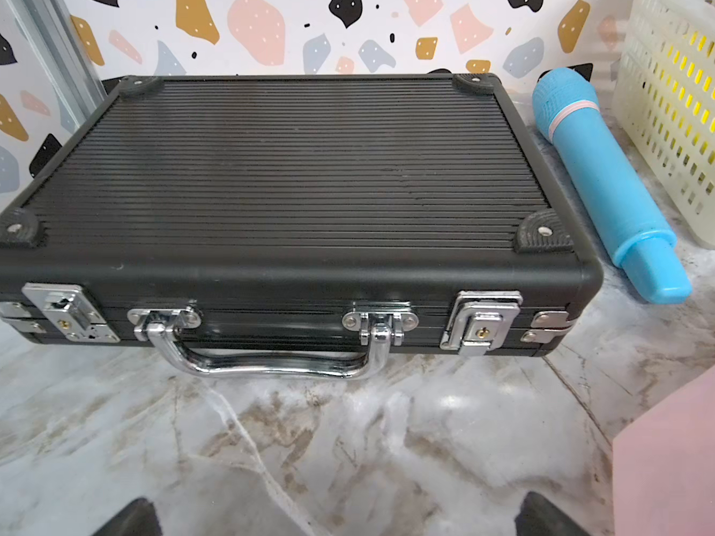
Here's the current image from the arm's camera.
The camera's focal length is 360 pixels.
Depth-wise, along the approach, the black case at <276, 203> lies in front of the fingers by 12.1 centimetres.
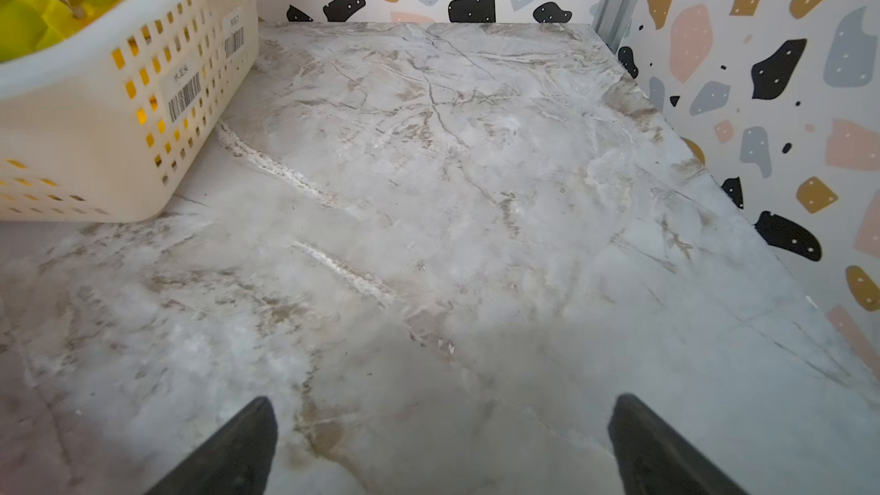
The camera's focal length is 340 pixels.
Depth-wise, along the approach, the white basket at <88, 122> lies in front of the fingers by 8.2 centimetres.
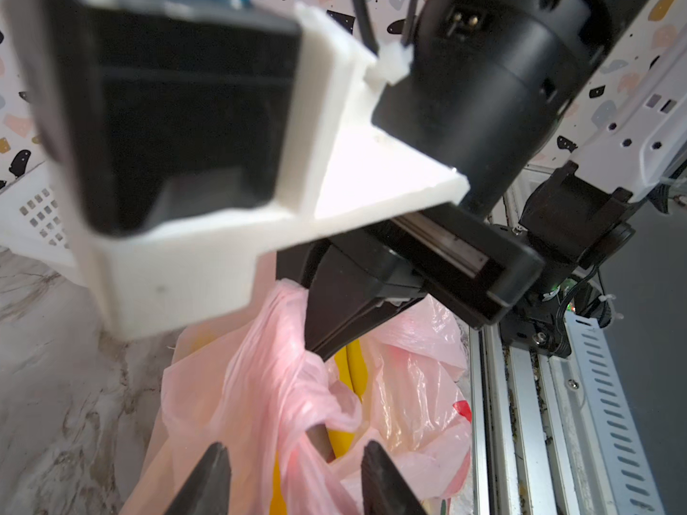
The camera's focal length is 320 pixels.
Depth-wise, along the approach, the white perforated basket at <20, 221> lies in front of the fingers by 25.7 centimetres.
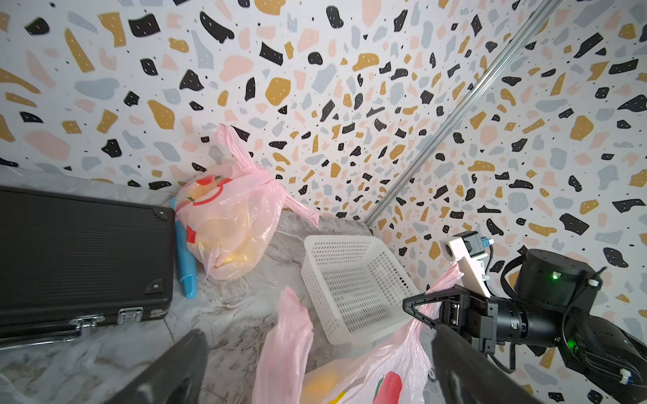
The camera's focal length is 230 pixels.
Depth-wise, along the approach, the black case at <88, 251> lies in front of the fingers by 22.0 centimetres.
